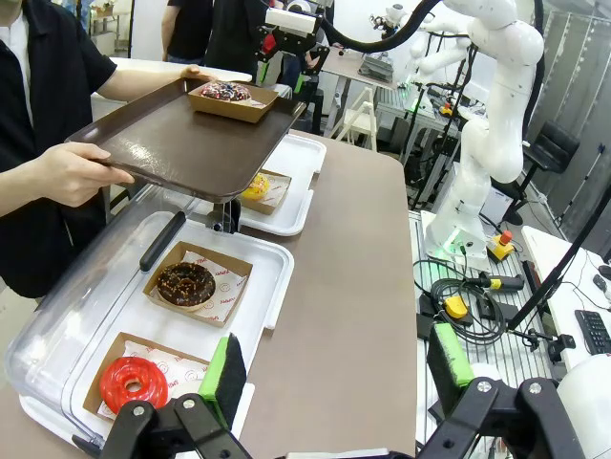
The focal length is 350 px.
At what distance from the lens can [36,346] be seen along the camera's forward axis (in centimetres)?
37.8

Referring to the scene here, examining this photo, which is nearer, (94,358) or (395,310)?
(94,358)

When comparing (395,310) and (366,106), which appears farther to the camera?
(366,106)

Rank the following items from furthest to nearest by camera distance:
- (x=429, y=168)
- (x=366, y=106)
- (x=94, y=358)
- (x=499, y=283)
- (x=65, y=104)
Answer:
(x=429, y=168), (x=366, y=106), (x=499, y=283), (x=65, y=104), (x=94, y=358)

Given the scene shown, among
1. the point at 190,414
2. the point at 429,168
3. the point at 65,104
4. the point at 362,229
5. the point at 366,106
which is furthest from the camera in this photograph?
the point at 429,168

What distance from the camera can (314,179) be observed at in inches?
35.31

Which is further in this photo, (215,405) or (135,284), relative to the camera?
(135,284)

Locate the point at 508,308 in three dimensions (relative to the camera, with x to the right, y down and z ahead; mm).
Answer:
(588, 215, 867)

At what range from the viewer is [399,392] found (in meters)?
0.484

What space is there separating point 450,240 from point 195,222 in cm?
73.6

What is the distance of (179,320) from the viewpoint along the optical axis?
0.497 metres

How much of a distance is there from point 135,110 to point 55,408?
0.489 metres

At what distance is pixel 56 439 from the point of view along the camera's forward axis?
1.003 feet

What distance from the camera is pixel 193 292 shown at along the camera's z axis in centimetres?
50.9

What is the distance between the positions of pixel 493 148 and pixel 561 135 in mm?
2166

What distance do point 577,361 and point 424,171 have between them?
2.215m

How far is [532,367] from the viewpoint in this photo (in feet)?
2.405

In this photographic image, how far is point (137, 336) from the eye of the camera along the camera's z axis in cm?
45.8

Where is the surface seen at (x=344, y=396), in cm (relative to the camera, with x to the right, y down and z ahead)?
(5.7, 23.6, 46.5)

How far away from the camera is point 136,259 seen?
56.5cm

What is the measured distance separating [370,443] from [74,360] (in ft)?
1.434

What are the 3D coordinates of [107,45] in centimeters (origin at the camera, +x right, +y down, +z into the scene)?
(-234.9, -223.8, 321.0)

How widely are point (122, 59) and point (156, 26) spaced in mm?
829
